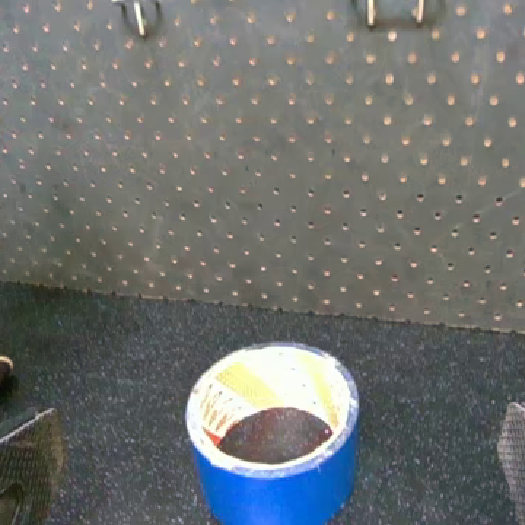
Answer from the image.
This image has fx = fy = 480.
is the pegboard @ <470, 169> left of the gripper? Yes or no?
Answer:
No
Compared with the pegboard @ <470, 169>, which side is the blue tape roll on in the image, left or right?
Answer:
Left
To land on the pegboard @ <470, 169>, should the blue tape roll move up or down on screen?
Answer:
Up
